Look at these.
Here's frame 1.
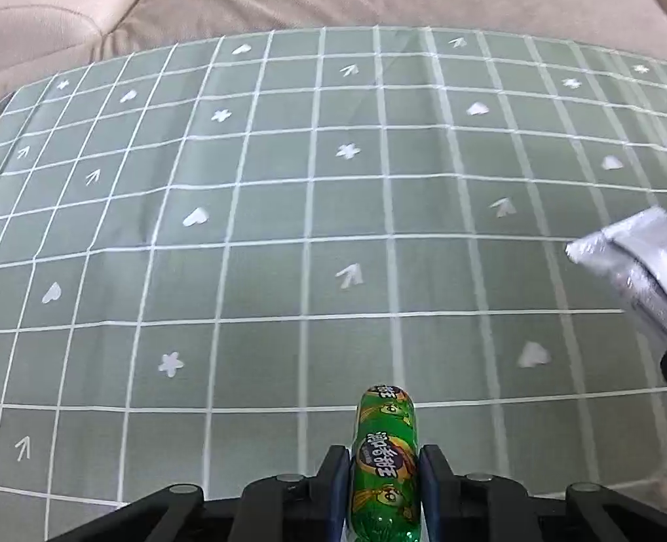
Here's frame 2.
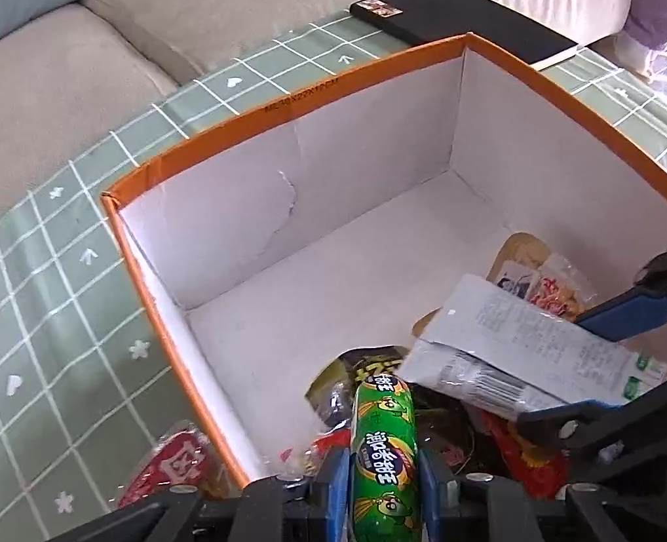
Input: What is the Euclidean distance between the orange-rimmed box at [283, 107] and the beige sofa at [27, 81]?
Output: About 49.9 cm, straight-line.
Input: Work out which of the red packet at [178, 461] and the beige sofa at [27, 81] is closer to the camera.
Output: The red packet is nearer the lens.
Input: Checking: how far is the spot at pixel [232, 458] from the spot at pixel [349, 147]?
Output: That's roughly 18.6 cm.
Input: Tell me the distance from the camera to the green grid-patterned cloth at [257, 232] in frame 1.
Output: Close to 28.8 cm.
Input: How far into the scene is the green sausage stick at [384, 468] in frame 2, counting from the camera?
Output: It's about 13.1 cm away.
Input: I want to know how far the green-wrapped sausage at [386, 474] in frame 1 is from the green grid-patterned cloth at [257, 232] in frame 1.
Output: It comes to 18.9 cm.
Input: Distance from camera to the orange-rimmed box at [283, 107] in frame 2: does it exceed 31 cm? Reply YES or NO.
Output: NO
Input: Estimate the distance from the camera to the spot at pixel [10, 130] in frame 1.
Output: Maybe 38.5 cm.
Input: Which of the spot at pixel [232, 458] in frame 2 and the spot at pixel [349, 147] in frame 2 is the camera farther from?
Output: The farther one is the spot at pixel [349, 147] in frame 2.
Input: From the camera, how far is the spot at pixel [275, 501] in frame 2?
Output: Approximately 8.6 cm.
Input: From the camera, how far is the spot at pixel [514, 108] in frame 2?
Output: About 25.1 cm from the camera.
